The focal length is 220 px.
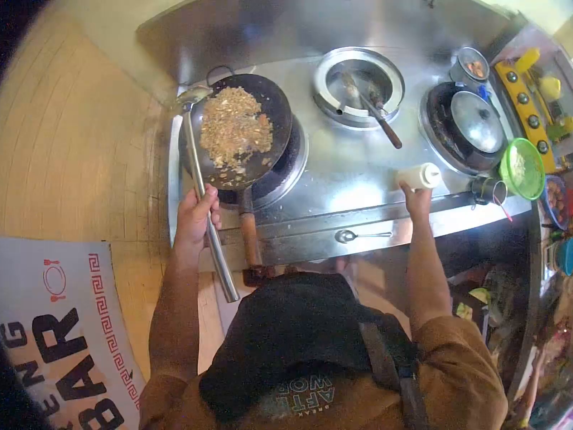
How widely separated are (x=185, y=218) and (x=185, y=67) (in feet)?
2.756

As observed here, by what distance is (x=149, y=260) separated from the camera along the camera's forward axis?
2.490ft

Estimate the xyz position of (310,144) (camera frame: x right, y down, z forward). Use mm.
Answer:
(74, -222, 668)

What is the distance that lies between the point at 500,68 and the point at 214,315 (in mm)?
1950

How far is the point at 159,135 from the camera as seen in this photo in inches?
35.32

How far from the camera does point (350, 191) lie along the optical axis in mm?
635

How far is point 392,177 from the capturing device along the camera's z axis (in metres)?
0.621

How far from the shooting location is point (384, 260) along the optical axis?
1197 mm

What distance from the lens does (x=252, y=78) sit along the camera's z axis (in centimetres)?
58.0

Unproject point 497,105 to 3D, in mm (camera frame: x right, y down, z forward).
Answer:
(851, -462, 498)

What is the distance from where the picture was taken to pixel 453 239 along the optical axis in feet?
3.069

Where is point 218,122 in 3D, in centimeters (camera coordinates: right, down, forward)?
(-21.7, -28.3, 61.9)

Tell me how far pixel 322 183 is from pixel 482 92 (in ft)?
2.711

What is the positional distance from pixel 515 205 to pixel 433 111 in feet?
1.475

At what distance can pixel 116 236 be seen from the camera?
2.017 ft

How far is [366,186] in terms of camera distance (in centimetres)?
63.4

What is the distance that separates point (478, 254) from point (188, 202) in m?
1.264

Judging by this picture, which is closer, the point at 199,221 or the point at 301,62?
the point at 199,221

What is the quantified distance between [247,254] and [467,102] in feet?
2.596
